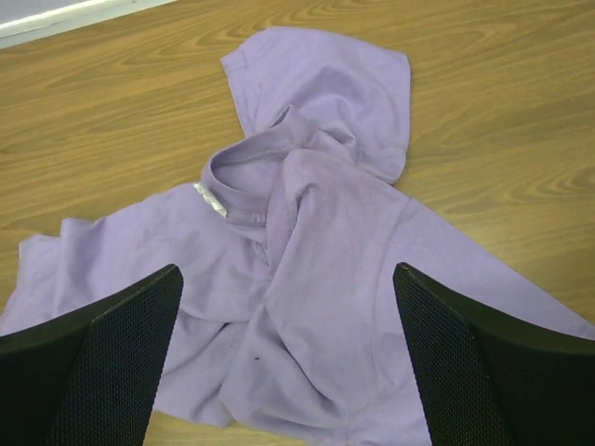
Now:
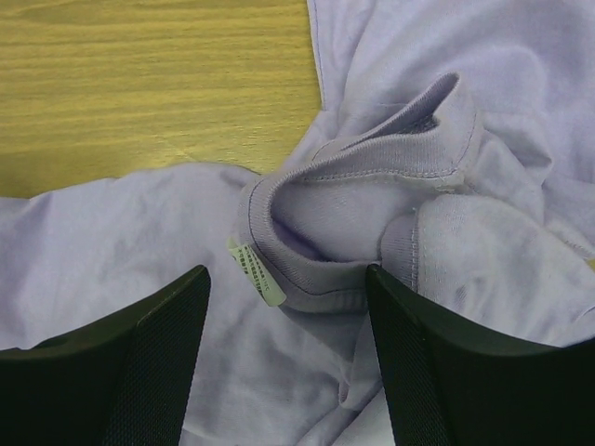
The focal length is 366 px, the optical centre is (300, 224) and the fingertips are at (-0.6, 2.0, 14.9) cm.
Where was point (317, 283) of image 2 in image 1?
[241, 203]
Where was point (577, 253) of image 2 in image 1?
[381, 179]
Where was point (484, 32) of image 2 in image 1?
[312, 91]
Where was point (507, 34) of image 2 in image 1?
[326, 91]
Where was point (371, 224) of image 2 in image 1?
[267, 179]
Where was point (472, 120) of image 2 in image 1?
[303, 124]
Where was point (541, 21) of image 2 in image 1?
[337, 82]
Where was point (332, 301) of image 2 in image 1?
[253, 217]
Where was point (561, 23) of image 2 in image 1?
[346, 81]
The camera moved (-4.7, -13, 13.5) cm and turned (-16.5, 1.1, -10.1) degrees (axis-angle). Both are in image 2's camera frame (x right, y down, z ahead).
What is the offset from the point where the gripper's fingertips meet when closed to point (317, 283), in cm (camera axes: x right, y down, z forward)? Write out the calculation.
In image 1: (241, 203)
Lens distortion: small
Corrected for the turn = (241, 203) rotated by (16.5, -1.1, 10.1) degrees = (244, 81)
Parallax in y = 81 − 283 = -202 px
Pixels from centre = 81 − 224 = -143 px
Depth = (focal length × move down − pixels from centre × move ahead) / parallax = (366 × (-13) − (-143) × 13.5) / (-202) = (-4758 − (-1930.5)) / (-202) = -2827.5 / (-202) = 14.0 cm
Right of the camera = (x − centre x) × depth / focal length = (317 − 300) × 14.0 / 366 = 0.7 cm
Down from the camera = (y − centre y) × depth / focal length = (283 − 224) × 14.0 / 366 = 2.3 cm
From the fingertips = (right, down, depth) − fingertips = (0.7, 2.3, 14.0) − (-0.6, 2.0, 14.9) = (1.3, 0.3, -0.9) cm
Between the fingers? yes
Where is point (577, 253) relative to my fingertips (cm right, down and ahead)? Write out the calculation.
In image 1: (381, 179)
Lens distortion: small
Corrected for the turn = (381, 179) rotated by (16.5, -1.1, 10.1) degrees = (396, 82)
Parallax in x = 396 − 577 = -181 px
Pixels from centre = 396 − 300 = 96 px
Depth = (focal length × move right − pixels from centre × move ahead) / parallax = (366 × (-4.7) − 96 × 13.5) / (-181) = (-1720.2 − 1296) / (-181) = -3016.2 / (-181) = 16.7 cm
Right of the camera ≈ 12.9 cm
Down from the camera ≈ 1.3 cm
From the fingertips = (right, down, depth) − fingertips = (12.9, 1.3, 16.7) − (-0.6, 2.0, 14.9) = (13.5, -0.7, 1.8) cm
Between the fingers? no
